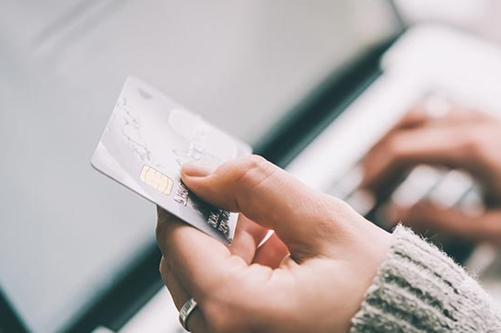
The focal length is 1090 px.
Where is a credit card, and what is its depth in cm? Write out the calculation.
Pixel: (163, 153)
Endpoints: (117, 99), (233, 235)
Apparent span = sqrt((233 - 117)**2 + (235 - 99)**2) = 179 px
True span ~ 9.7 cm
Depth = focal length * true span / apparent span = 1090 * 9.7 / 179 = 59.1 cm
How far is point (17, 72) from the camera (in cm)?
67.1
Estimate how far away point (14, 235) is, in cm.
68.8
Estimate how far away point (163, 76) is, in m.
0.755
